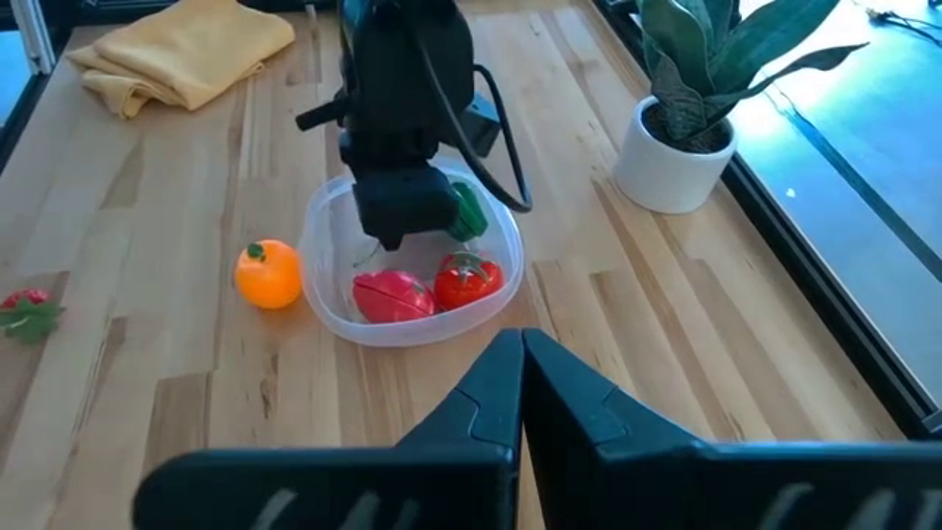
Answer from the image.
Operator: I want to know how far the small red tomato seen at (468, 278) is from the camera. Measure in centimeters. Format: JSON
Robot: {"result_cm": 38}
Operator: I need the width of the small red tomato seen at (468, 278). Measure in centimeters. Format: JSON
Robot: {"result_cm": 5}
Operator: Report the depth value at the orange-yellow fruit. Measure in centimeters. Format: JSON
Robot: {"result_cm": 37}
